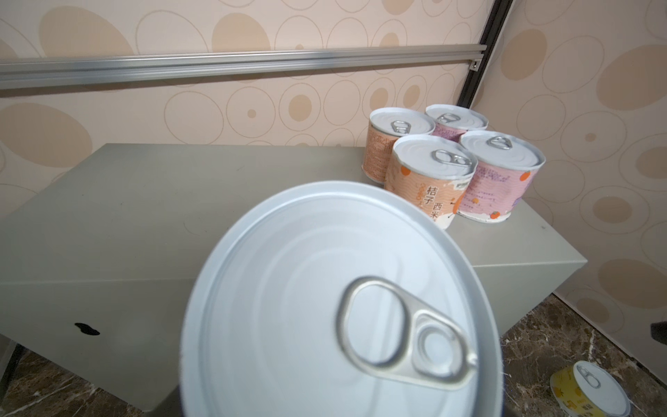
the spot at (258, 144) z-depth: 22.1 inches
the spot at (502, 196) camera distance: 8.6 inches
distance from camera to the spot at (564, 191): 23.0 inches
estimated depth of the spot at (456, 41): 24.6 inches
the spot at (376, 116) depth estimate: 10.9 inches
